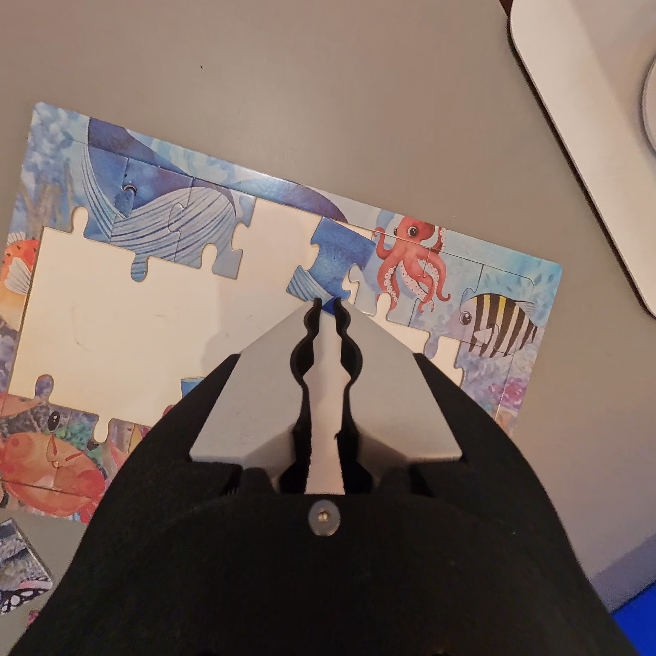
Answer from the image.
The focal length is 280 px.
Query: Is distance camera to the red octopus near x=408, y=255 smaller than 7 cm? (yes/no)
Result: no
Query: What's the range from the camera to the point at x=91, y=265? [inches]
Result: 5.9 in
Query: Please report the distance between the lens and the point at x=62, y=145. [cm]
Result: 14.4 cm
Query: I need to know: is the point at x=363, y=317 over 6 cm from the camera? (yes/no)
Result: yes
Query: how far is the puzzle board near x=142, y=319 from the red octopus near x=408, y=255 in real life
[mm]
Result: 155 mm
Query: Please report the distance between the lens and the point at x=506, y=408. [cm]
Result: 17.1 cm
